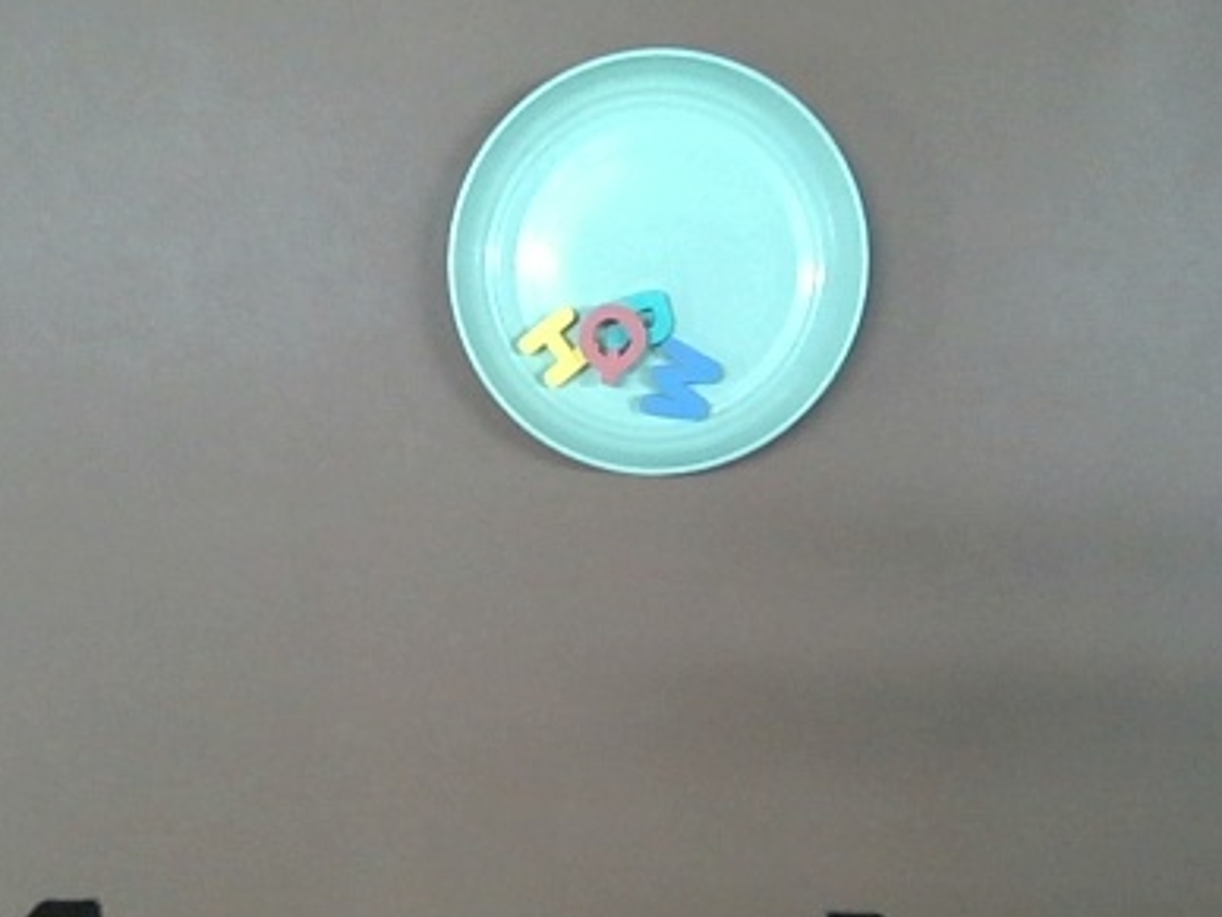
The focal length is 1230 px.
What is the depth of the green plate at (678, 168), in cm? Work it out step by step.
Actual span ≈ 20.0 cm
Edges: (659, 51), (659, 477)
Span in pixels = 477 − 51 = 426 px
Distance = focal length × actual span / span in pixels = 1230 × 20.0 / 426 = 57.7 cm
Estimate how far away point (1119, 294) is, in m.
0.600
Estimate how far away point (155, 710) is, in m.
0.639
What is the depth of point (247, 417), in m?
0.619
